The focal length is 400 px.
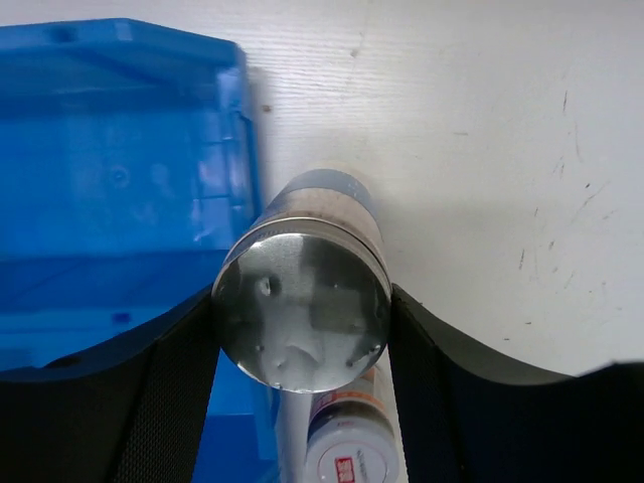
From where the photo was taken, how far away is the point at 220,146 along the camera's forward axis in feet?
0.972

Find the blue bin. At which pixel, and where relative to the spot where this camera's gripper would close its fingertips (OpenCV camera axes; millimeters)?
(120, 170), offset (-151, -76, 155)

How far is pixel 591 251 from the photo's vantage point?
308 mm

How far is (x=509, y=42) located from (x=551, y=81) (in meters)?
0.041

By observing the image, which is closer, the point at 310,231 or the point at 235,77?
the point at 310,231

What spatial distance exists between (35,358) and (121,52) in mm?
176

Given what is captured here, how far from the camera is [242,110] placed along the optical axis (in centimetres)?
23.9

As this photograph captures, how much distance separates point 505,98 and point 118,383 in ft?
0.990

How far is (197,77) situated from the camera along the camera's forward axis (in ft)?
0.854

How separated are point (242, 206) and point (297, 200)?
0.371ft

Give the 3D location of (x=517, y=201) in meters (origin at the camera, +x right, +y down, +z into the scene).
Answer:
(0.150, -0.035, 0.301)

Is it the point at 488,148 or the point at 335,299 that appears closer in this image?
the point at 335,299

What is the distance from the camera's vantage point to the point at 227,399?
0.352m

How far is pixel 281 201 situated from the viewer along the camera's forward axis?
0.159 m

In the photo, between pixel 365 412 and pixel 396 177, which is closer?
pixel 365 412

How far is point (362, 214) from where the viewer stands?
6.27 inches

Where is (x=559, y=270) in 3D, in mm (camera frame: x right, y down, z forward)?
(190, 18, 313)

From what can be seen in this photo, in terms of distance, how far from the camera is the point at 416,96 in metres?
0.285

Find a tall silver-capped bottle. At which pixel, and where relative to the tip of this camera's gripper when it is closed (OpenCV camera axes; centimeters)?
[301,303], offset (0.0, 0.1, -2.6)
